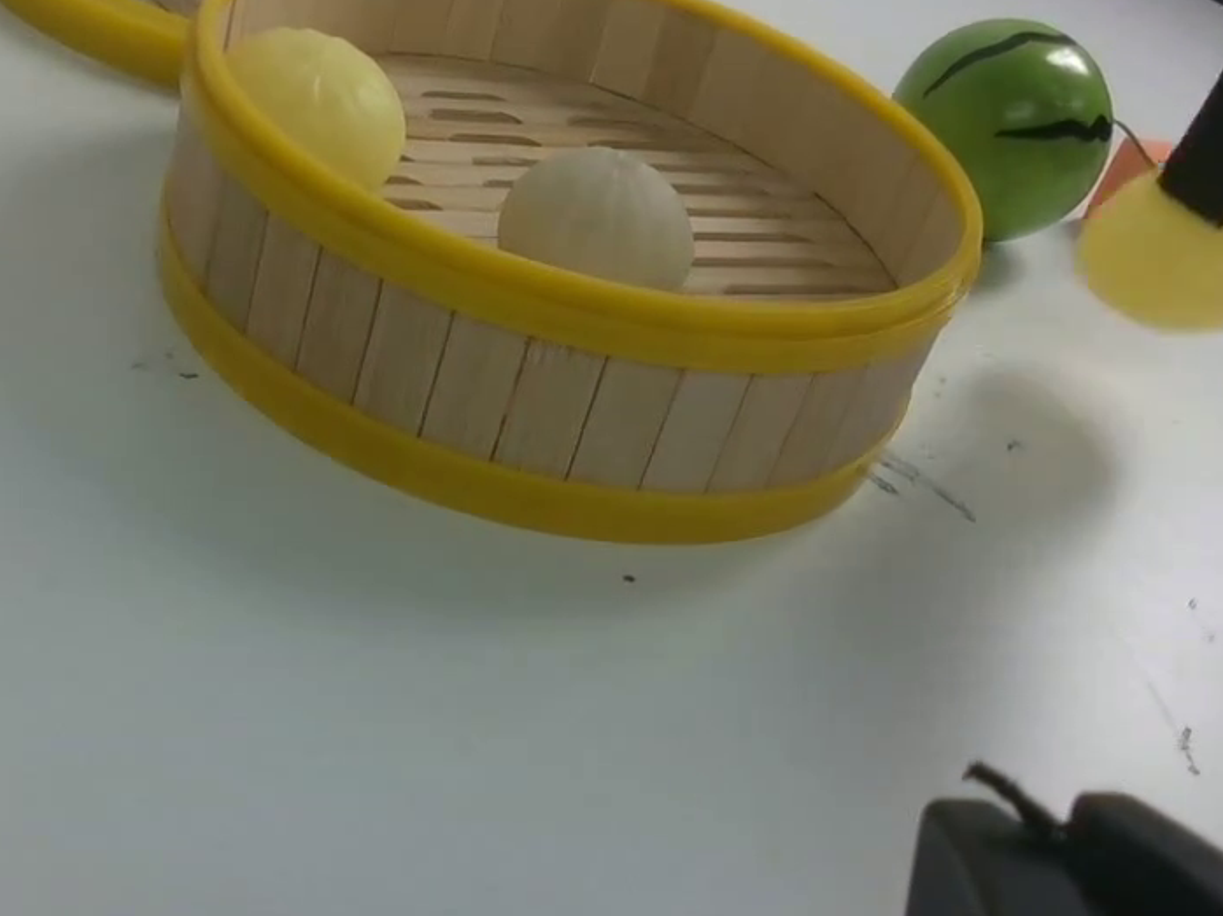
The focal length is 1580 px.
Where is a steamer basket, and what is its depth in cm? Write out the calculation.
Location: (591, 408)
Edge pixels: (180, 120), (920, 367)
Apparent span = sqrt((920 - 180)**2 + (367 - 120)**2) = 780 px
Physical span ~ 19.6 cm
Depth = focal length * physical span / apparent span = 1580 * 19.6 / 780 = 39.7 cm
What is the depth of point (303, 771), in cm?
31.0
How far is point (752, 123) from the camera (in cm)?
52.1
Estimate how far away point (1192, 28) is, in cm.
89.6
